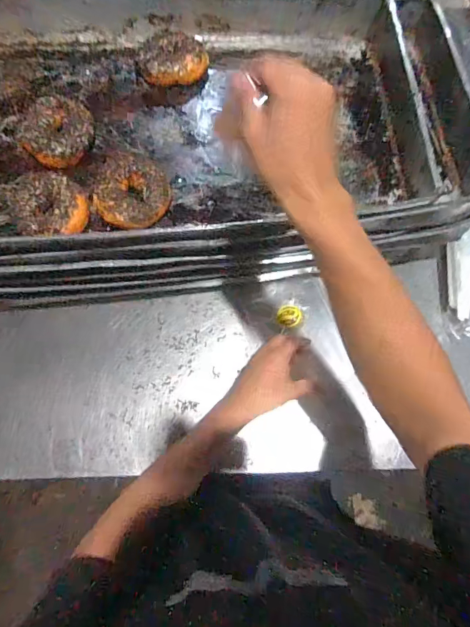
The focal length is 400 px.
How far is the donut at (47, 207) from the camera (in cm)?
50.7
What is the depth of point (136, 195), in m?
0.507
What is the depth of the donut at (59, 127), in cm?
54.7
